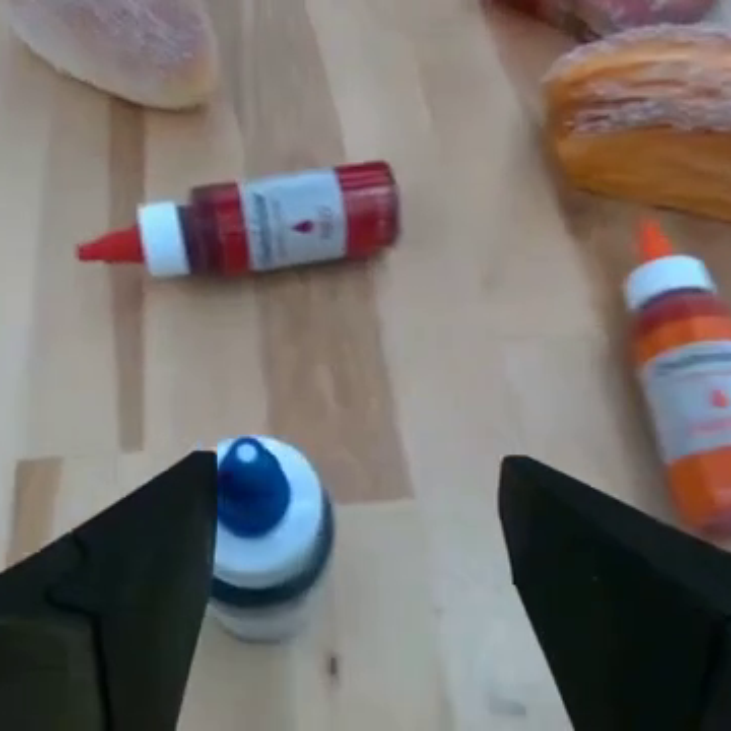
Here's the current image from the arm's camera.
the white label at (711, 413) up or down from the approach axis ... down
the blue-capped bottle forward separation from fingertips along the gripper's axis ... 1.1 cm
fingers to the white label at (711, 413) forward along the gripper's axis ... 9.2 cm
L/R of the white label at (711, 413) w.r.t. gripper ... right
